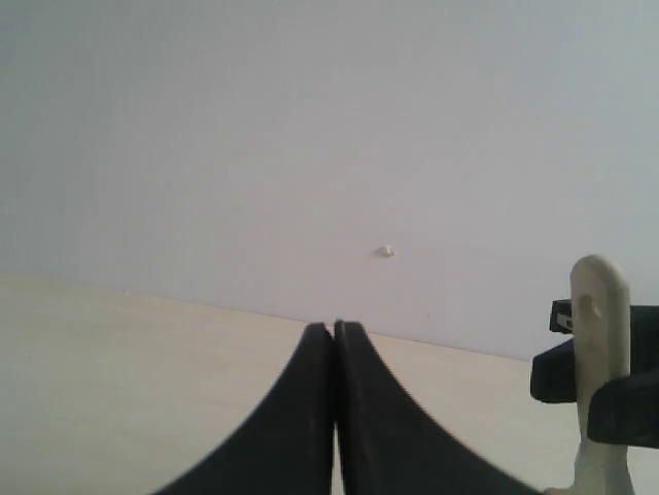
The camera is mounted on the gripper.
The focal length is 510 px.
Question: Is the surface at x=60, y=444 farther from the camera than the surface at x=221, y=233, or is it the other way around?
Answer: the surface at x=221, y=233

Question: Checking: how far is the surface at x=339, y=126 from my camera right now? I need it in cm.
Answer: 72.3 cm

Question: Let me know whether the surface at x=509, y=389 is farther from the camera than 100 cm.
Answer: nope

Question: How far into the scene is the surface at x=654, y=153, counting from the camera? I need it in cm.
Answer: 72.1 cm

Question: What's the camera depth reading for the surface at x=34, y=150? I need it in cm.
Answer: 73.7 cm

Question: distance from the surface at x=654, y=153 to the surface at x=339, y=126? I need it in cm.
Answer: 44.5 cm

Question: Camera-to-surface at x=497, y=195 range? I need it in cm.
Answer: 74.5 cm

